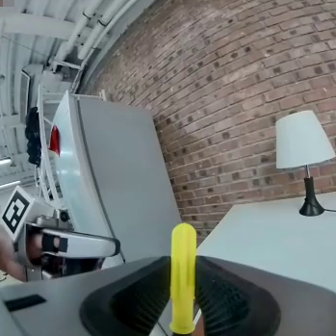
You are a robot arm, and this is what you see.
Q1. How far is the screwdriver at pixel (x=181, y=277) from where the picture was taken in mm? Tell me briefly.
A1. 96 mm, roughly.

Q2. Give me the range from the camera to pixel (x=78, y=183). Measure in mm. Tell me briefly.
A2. The camera is 620 mm from pixel (x=78, y=183).

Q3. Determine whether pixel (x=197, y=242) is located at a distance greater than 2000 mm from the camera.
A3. no

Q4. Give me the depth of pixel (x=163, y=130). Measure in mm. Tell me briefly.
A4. I'd estimate 1062 mm.

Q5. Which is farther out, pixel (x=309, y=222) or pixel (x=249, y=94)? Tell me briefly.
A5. I think pixel (x=249, y=94).

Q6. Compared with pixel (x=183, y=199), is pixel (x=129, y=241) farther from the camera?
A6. no

